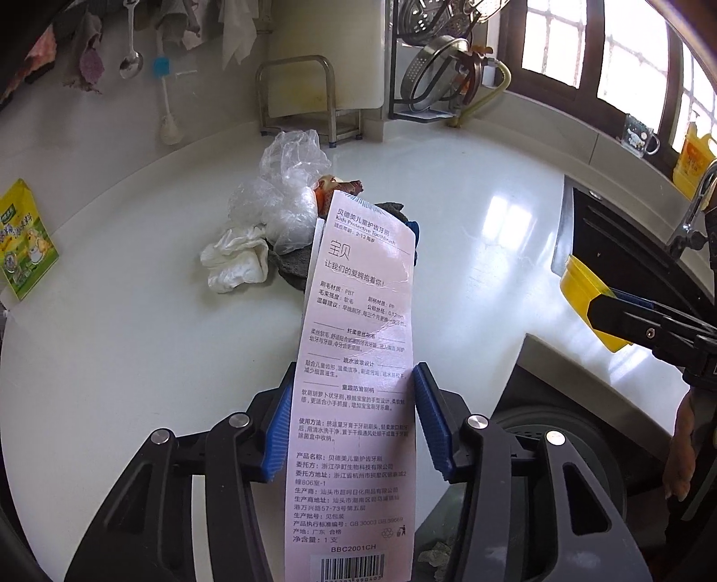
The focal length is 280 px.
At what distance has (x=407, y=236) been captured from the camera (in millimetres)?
145

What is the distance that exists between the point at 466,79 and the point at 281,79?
34.4 cm

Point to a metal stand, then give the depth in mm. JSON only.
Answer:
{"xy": [309, 99], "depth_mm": 371}

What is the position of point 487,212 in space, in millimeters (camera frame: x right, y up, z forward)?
(148, 100, 282)

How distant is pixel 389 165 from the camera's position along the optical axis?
35.9 cm

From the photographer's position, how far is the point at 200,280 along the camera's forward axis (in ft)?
0.667

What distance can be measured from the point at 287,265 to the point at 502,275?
0.573 feet

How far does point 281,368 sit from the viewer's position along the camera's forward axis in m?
0.155

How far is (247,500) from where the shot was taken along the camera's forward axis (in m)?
0.048

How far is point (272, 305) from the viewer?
0.613ft

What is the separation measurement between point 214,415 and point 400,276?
5.11 inches

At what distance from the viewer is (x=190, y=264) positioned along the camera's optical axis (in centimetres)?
21.8

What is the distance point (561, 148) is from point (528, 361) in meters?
0.600

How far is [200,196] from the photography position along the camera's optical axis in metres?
0.310

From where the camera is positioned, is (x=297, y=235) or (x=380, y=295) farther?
(x=297, y=235)

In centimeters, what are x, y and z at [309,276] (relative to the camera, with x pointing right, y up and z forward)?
(-2.1, 1.0, 11.5)

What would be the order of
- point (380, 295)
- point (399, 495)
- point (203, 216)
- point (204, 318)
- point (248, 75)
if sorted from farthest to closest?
point (248, 75) → point (203, 216) → point (204, 318) → point (380, 295) → point (399, 495)
